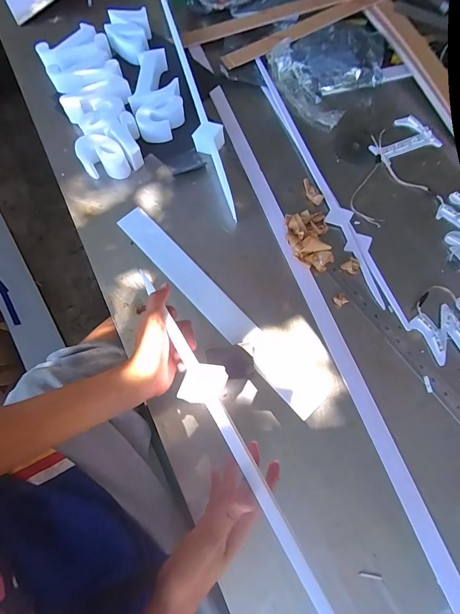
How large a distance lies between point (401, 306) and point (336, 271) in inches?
4.71

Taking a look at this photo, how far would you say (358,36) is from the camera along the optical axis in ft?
2.343

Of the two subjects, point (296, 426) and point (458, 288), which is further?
point (458, 288)

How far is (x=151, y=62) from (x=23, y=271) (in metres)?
1.043

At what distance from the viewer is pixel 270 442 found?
1.611ft

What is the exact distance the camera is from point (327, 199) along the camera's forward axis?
1.985 ft

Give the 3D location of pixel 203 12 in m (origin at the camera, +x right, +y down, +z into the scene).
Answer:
(-0.060, -0.663, 0.752)

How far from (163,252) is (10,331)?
3.279 ft

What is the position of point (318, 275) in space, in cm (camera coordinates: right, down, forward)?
(14.9, -5.3, 56.3)

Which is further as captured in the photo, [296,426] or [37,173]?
[37,173]

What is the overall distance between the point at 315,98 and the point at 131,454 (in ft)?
2.408

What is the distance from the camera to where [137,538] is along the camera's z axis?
40.5 centimetres

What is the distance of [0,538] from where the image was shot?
0.345m

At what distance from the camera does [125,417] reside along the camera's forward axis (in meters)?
0.473

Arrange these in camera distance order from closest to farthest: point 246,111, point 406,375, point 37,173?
point 406,375 → point 246,111 → point 37,173

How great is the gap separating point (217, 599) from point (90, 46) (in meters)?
0.982

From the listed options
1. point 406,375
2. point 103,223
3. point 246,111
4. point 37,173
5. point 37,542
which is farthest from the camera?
point 37,173

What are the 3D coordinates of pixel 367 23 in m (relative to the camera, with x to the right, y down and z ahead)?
(0.303, -0.623, 0.734)

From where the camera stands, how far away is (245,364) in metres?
0.513

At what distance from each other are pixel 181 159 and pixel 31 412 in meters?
0.510

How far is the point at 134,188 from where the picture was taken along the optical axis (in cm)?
63.0

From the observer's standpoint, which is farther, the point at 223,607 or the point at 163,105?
the point at 163,105

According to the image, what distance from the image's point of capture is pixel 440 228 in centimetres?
59.7
